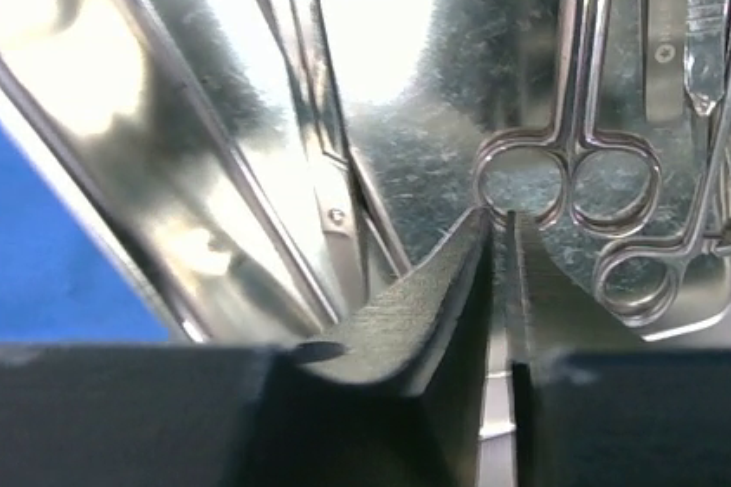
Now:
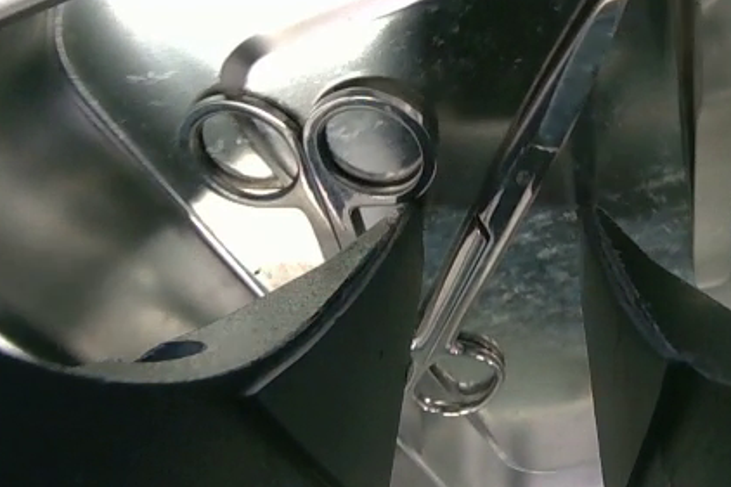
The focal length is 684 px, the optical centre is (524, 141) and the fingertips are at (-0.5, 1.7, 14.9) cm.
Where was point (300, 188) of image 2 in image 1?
out of view
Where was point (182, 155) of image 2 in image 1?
out of view
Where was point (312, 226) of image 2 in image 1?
[273, 12]
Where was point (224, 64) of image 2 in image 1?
out of view
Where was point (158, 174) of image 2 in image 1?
out of view
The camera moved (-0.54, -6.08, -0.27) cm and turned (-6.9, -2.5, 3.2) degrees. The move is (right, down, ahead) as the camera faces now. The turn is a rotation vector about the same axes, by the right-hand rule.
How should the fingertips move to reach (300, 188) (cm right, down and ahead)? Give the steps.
Match in image 1: out of view, so can't triangulate
Depth by eye: about 14.9 cm
Right of the camera = (x - centre x) * depth / focal length = (300 - 524) * 14.9 / 684 = -4.9 cm
Down from the camera = (y - centre y) * depth / focal length = (188 - 141) * 14.9 / 684 = 1.0 cm
Offset = (right, down, depth) - fingertips = (-4.9, 1.0, 14.9) - (-0.5, 1.7, 14.9) = (-4.4, -0.7, 0.0) cm
Between the fingers? maybe
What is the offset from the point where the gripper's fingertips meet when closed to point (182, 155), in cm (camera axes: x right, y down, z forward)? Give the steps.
Match in image 1: out of view, so can't triangulate
Depth by eye: about 14.3 cm
Right of the camera = (x - centre x) * depth / focal length = (182 - 524) * 14.3 / 684 = -7.2 cm
Down from the camera = (y - centre y) * depth / focal length = (155 - 141) * 14.3 / 684 = 0.3 cm
Offset = (right, down, depth) - fingertips = (-7.2, 0.3, 14.3) - (-0.5, 1.7, 14.9) = (-6.7, -1.4, -0.6) cm
Between the fingers? no
